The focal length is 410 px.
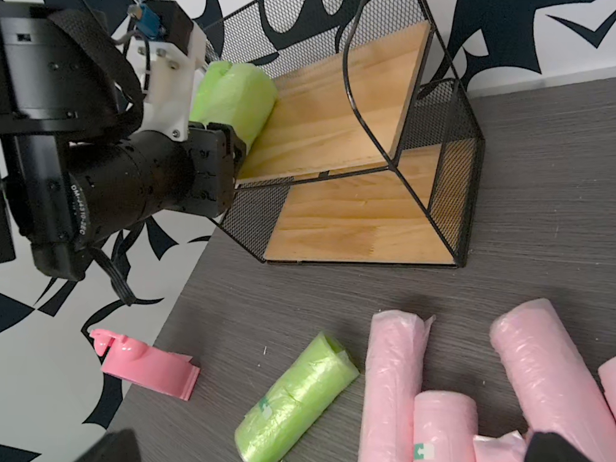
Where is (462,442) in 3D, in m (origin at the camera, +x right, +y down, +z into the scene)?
(0.114, 0.144, 0.298)

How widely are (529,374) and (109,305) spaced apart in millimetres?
632

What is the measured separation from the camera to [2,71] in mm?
218

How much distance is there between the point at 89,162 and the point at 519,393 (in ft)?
1.064

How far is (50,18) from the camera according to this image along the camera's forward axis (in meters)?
0.214

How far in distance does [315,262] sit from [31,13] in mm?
392

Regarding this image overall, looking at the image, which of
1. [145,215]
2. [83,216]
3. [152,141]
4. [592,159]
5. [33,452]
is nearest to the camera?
[83,216]

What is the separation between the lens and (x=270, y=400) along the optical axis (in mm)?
419

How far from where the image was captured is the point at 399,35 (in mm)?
383

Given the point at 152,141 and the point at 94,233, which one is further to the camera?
the point at 152,141

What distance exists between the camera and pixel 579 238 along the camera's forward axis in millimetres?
356

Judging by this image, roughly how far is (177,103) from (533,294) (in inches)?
13.26

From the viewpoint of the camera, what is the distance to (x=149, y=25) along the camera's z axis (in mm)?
304

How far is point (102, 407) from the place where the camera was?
70.6 cm

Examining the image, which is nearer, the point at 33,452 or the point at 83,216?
the point at 83,216

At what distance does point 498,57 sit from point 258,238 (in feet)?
1.322

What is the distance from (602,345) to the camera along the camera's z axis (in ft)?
1.005

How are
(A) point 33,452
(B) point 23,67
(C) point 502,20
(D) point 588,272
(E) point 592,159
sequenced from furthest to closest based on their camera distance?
(A) point 33,452 → (C) point 502,20 → (E) point 592,159 → (D) point 588,272 → (B) point 23,67

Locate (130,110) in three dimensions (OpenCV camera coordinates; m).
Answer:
(-0.110, -0.071, 0.265)

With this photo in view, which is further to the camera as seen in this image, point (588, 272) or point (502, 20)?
point (502, 20)

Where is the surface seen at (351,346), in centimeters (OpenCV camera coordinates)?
(4.9, 11.6, 44.9)

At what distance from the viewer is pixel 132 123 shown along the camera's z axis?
0.891 feet

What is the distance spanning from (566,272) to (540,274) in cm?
2.1
